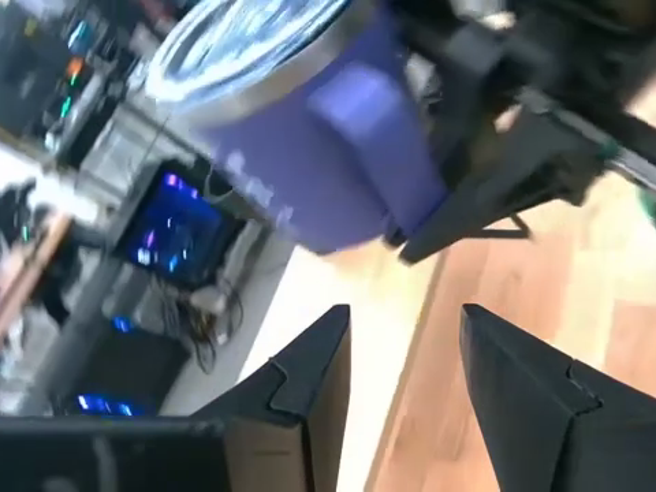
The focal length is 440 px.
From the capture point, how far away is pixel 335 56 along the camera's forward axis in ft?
0.500

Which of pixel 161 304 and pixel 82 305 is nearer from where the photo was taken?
pixel 82 305

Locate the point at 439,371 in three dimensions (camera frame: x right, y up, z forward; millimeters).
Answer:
(123, -137, 476)

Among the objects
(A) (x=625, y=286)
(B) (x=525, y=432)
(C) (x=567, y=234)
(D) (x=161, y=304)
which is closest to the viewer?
(B) (x=525, y=432)

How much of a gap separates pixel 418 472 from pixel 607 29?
426 millimetres

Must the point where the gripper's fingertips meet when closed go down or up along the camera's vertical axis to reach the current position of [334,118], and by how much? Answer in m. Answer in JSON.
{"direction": "up", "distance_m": 0.063}

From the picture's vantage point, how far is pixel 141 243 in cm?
215.6

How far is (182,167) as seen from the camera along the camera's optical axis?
2243 mm

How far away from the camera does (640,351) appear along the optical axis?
13.84 inches

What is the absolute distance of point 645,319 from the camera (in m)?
0.359

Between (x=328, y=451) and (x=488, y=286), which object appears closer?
(x=328, y=451)

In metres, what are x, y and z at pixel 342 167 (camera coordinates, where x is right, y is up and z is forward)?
(0.006, 0.030, 0.172)

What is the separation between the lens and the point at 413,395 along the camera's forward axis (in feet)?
1.587

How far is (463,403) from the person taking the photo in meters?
0.439

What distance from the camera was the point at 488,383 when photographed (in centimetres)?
8.4

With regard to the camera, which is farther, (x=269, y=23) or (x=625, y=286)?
(x=625, y=286)

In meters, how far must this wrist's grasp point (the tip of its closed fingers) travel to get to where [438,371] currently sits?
0.401

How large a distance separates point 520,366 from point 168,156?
7.653ft

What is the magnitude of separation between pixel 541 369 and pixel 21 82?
287.1cm

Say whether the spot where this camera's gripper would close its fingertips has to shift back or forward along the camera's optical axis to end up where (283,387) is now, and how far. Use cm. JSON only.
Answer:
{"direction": "back", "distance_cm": 4.2}

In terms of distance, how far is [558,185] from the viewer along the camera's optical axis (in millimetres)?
173

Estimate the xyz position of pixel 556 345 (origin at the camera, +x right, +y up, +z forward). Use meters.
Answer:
(0.218, -0.095, 0.402)

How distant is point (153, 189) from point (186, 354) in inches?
35.71

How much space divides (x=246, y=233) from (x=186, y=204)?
32.4 centimetres

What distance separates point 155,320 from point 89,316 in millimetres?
333

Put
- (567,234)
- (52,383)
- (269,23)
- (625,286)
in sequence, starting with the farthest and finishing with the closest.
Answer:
1. (52,383)
2. (567,234)
3. (625,286)
4. (269,23)

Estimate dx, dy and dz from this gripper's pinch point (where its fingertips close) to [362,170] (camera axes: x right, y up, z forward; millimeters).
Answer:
(-6, 50, 66)
